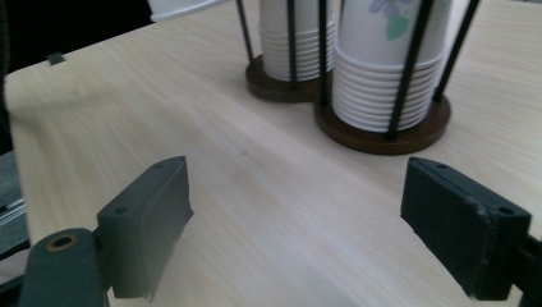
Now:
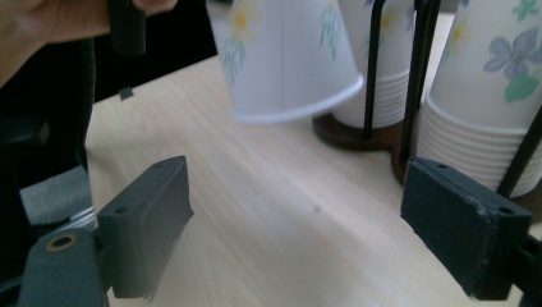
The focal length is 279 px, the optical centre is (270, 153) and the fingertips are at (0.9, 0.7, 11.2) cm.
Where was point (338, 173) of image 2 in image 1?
[266, 122]
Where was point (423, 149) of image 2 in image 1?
[336, 93]
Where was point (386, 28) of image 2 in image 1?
out of view
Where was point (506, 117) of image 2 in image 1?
[389, 54]
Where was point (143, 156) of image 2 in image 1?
[75, 117]
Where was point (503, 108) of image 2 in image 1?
[386, 46]
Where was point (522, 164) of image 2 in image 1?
[403, 96]
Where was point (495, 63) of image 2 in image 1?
[377, 4]
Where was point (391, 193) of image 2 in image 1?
[311, 136]
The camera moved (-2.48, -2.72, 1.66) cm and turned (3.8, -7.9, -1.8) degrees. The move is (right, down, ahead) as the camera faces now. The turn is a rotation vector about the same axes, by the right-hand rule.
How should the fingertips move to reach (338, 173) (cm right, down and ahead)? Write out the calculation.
In image 1: (266, 122)
Lens distortion: small
Without the rotation = (266, 122) rotated by (-3.8, 7.9, 1.8) degrees = (305, 141)
Shift in x = 305 - 338 = -33 px
Pixels from centre = 305 - 270 = 35 px
Depth = (focal length × move right - pixels from centre × move ahead) / shift = (279 × (-2.48) - 35 × 1.66) / (-33) = (-691.92 - 58.1) / (-33) = -750.02 / (-33) = 22.7 cm
Right of the camera = (x - centre x) × depth / focal length = (338 - 270) × 22.7 / 279 = 5.5 cm
Down from the camera = (y - centre y) × depth / focal length = (173 - 153) × 22.7 / 279 = 1.6 cm
From the fingertips = (right, down, depth) - fingertips = (5.5, 1.6, 22.7) - (0.9, 0.7, 11.2) = (4.6, 0.9, 11.5) cm
Is that point where the fingertips would close? no
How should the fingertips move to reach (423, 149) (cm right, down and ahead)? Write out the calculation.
In image 1: (336, 93)
Lens distortion: small
Without the rotation = (336, 93) rotated by (-3.8, 7.9, 1.8) degrees = (379, 113)
Shift in x = 379 - 423 = -44 px
Pixels from centre = 379 - 270 = 109 px
Depth = (focal length × move right - pixels from centre × move ahead) / shift = (279 × (-2.48) - 109 × 1.66) / (-44) = (-691.92 - 180.94) / (-44) = -872.86 / (-44) = 19.8 cm
Right of the camera = (x - centre x) × depth / focal length = (423 - 270) × 19.8 / 279 = 10.9 cm
Down from the camera = (y - centre y) × depth / focal length = (149 - 153) × 19.8 / 279 = -0.3 cm
From the fingertips = (right, down, depth) - fingertips = (10.9, -0.3, 19.8) - (0.9, 0.7, 11.2) = (10.0, -1.0, 8.6) cm
Is that point where the fingertips would close? no
